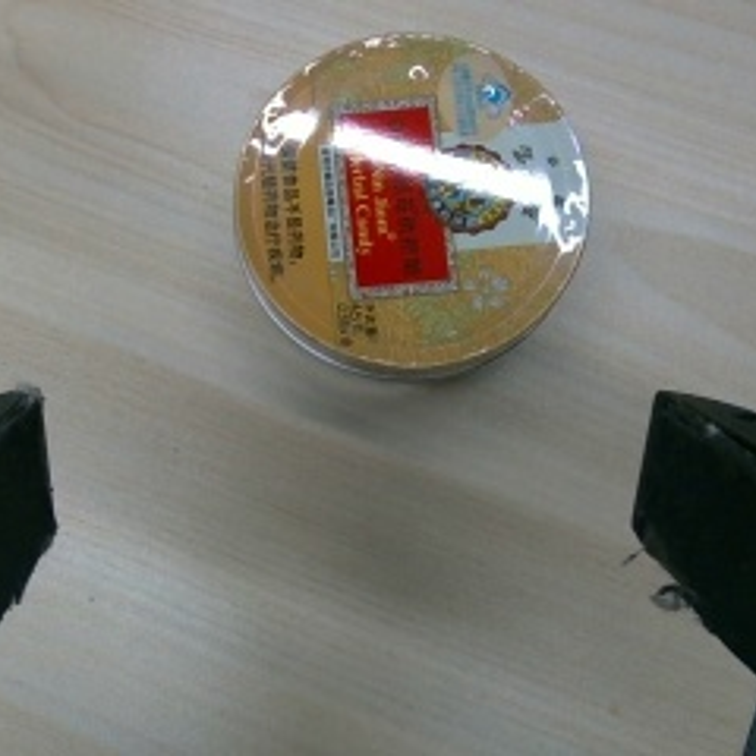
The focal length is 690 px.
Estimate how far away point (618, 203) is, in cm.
15.7
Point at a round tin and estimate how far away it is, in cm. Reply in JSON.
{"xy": [414, 184], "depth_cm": 13.3}
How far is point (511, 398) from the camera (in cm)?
15.3
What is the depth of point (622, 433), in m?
0.150
